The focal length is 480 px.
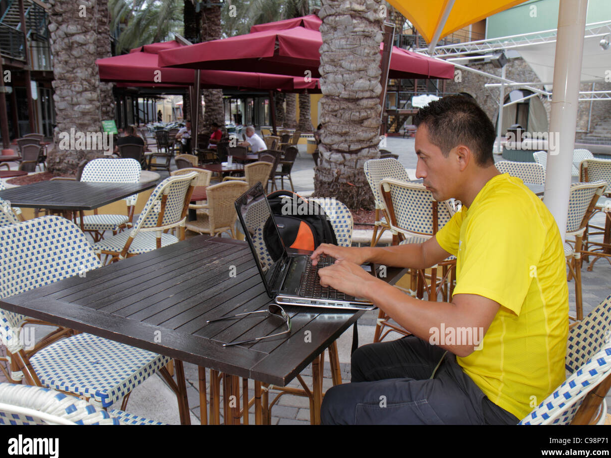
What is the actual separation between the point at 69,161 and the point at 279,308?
7257 mm

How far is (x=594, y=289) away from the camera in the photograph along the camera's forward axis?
4.66 metres

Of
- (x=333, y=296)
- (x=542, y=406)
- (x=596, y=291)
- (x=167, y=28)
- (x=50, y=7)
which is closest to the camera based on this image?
(x=542, y=406)

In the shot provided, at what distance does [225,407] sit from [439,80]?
34.9 meters

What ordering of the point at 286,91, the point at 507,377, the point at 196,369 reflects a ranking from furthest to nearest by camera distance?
the point at 286,91 > the point at 196,369 > the point at 507,377

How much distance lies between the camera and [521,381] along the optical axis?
140cm

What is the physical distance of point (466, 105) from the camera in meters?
1.60

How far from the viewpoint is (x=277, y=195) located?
2.57 metres

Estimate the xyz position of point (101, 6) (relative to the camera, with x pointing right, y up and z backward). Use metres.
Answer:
(-4.84, 5.28, -11.38)

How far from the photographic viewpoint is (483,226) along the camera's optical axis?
135 cm

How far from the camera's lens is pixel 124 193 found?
4093 mm

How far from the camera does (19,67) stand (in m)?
18.6

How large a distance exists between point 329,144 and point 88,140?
4.51 metres

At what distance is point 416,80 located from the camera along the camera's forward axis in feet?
109

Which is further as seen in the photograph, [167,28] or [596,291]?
[167,28]

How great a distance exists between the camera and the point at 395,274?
2083mm

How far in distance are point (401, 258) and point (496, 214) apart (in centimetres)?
78

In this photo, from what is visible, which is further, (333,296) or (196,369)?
(196,369)

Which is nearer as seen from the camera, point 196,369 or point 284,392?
point 284,392

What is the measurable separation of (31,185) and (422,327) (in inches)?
175

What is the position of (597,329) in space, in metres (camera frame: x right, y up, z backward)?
(0.96, -0.33, -1.57)

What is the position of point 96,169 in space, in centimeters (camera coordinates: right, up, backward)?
(-217, 62, -499)

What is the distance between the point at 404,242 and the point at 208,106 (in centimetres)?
1117
